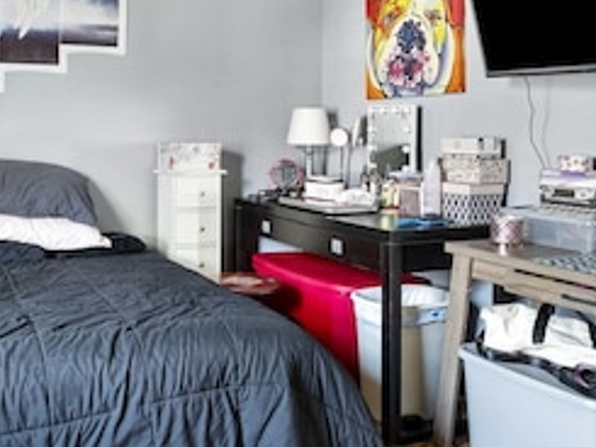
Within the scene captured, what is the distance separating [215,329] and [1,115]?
1768mm

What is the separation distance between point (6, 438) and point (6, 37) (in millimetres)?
2076

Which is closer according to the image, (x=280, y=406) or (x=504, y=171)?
(x=280, y=406)

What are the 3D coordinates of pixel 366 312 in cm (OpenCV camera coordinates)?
(23, 33, 278)

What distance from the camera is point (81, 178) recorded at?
303 cm

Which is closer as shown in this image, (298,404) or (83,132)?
(298,404)

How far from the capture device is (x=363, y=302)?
2781 mm

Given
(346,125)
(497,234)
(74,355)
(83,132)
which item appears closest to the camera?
(74,355)

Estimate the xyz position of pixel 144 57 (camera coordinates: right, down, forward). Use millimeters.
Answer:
(-790, -862, 3347)

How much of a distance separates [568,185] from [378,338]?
0.86m

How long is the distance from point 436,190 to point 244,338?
4.53 feet

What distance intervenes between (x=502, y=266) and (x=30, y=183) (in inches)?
73.8

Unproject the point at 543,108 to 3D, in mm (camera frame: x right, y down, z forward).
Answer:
(918, -466, 2874)

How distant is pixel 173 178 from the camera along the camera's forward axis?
328cm

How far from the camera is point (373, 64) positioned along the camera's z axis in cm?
355

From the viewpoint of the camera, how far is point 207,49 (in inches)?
140

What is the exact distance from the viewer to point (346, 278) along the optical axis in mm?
3069

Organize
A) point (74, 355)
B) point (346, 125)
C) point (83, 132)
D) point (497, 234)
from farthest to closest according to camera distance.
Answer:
point (346, 125) → point (83, 132) → point (497, 234) → point (74, 355)

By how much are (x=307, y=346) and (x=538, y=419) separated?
0.82 metres

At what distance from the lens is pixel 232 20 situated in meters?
3.62

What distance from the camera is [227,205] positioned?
3.72 meters

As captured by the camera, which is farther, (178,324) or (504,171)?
(504,171)

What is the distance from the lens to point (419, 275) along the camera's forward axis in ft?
10.2
